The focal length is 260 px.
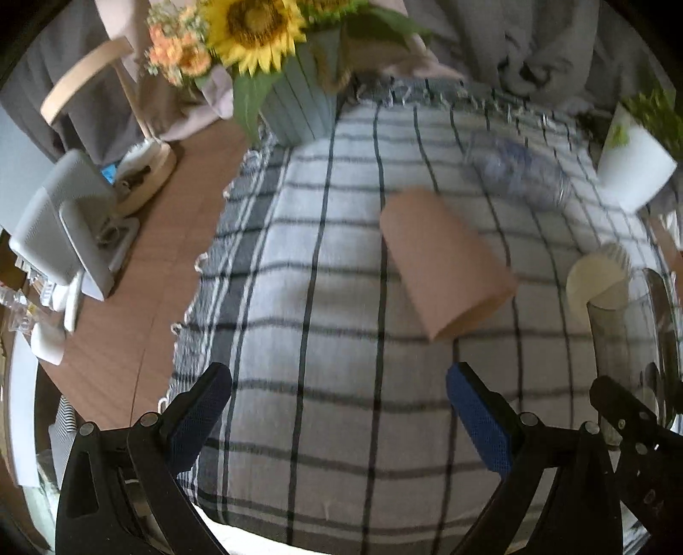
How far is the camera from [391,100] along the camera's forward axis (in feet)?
1.126

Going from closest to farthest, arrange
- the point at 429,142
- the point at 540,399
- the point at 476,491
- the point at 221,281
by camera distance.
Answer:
the point at 476,491 → the point at 540,399 → the point at 221,281 → the point at 429,142

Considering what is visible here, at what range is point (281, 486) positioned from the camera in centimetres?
15.8

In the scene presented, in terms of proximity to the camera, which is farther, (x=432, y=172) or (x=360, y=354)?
(x=432, y=172)

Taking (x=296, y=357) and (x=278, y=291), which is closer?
(x=296, y=357)

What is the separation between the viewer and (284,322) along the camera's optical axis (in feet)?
0.706

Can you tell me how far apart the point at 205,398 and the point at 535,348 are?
0.779 ft

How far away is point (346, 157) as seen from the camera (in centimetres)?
29.7

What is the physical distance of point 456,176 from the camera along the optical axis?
0.868 ft

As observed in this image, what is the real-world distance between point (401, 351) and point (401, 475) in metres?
0.098

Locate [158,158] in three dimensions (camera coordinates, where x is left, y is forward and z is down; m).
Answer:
(0.324, 0.345, -0.235)

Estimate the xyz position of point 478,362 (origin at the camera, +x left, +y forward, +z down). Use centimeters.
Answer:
(-11.0, 18.0, 5.8)

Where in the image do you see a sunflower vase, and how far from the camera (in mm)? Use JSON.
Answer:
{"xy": [299, 107], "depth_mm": 262}

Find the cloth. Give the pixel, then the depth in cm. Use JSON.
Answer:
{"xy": [325, 453], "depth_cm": 16.8}

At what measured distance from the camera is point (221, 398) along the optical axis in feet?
0.298

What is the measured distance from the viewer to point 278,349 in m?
0.206

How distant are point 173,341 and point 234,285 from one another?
0.090m

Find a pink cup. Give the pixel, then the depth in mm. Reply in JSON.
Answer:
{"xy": [444, 261], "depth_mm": 151}

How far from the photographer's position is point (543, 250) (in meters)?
0.211

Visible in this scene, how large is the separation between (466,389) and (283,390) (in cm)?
14.6
